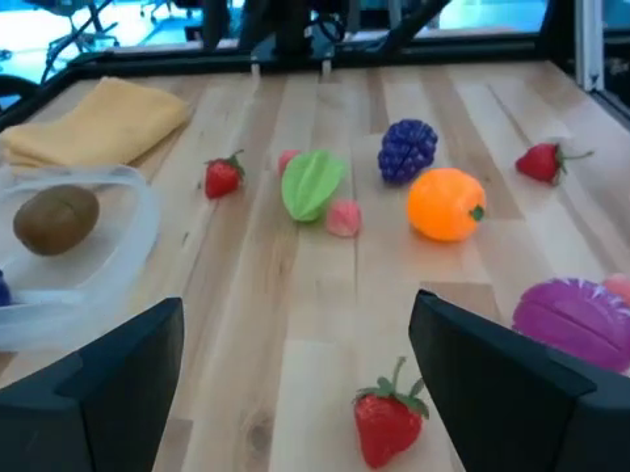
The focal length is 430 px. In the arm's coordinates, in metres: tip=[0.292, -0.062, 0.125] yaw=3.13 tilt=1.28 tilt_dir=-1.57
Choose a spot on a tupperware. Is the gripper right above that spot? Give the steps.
Tupperware: at (36, 319)
Where the gripper would land: below the picture
Error right in the picture ≈ -0.139 m
Error up in the picture ≈ 0.089 m
Picture right, in the arm's axes = (cos(yaw), sin(yaw)) = (cos(3.13), sin(3.13)) = (-1.000, 0.012)
Picture up, in the arm's axes = (-sin(yaw), cos(yaw)) = (-0.012, -1.000)
Move = error right × picture right + error up × picture up = -0.139 × (-1.000, 0.012) + 0.089 × (-0.012, -1.000) = (0.138, -0.091) m
Goal = tip + move = (0.292, -0.062) + (0.138, -0.091) = (0.430, -0.153) m
Length of the move = √(0.138² + (-0.091)²) = 0.165 m
Lined up (within 0.02 m)? 0.165 ≥ 0.02, so no
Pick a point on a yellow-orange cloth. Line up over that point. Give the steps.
Yellow-orange cloth: at (126, 116)
Where the gripper would land: below the picture
Error right in the picture ≈ -0.165 m
Error up in the picture ≈ 0.407 m
Picture right, in the arm's axes = (cos(yaw), sin(yaw)) = (cos(3.13), sin(3.13)) = (-1.000, 0.012)
Picture up, in the arm's axes = (-sin(yaw), cos(yaw)) = (-0.012, -1.000)
Move = error right × picture right + error up × picture up = -0.165 × (-1.000, 0.012) + 0.407 × (-0.012, -1.000) = (0.160, -0.409) m
Goal = tip + move = (0.292, -0.062) + (0.160, -0.409) = (0.452, -0.471) m
Length of the move = √(0.160² + (-0.409)²) = 0.439 m
Lined up to begin with (within 0.02 m)? 0.439 ≥ 0.02, so no
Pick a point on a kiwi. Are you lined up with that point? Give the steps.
Kiwi: at (57, 216)
Where the gripper would land: below the picture
Error right in the picture ≈ -0.163 m
Error up in the picture ≈ 0.188 m
Picture right, in the arm's axes = (cos(yaw), sin(yaw)) = (cos(3.13), sin(3.13)) = (-1.000, 0.012)
Picture up, in the arm's axes = (-sin(yaw), cos(yaw)) = (-0.012, -1.000)
Move = error right × picture right + error up × picture up = -0.163 × (-1.000, 0.012) + 0.188 × (-0.012, -1.000) = (0.161, -0.190) m
Goal = tip + move = (0.292, -0.062) + (0.161, -0.190) = (0.453, -0.252) m
Length of the move = √(0.161² + (-0.190)²) = 0.249 m
Lined up (within 0.02 m)? 0.249 ≥ 0.02, so no
